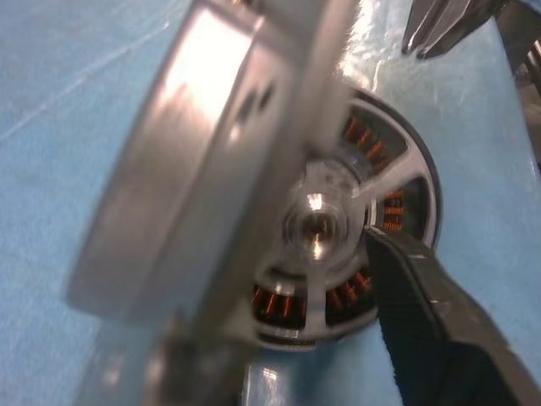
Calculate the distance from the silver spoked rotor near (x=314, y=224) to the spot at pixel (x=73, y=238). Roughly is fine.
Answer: approx. 107 millimeters
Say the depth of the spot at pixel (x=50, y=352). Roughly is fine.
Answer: approx. 119 millimeters
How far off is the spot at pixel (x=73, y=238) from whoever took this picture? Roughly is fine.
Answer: approx. 144 millimeters
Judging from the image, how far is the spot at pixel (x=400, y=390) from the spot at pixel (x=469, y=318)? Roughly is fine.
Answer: approx. 27 millimeters
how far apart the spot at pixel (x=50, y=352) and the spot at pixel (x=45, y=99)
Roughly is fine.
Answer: approx. 142 millimeters
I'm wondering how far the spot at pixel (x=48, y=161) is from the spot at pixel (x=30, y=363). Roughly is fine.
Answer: approx. 95 millimeters
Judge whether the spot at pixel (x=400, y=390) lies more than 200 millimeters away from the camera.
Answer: no
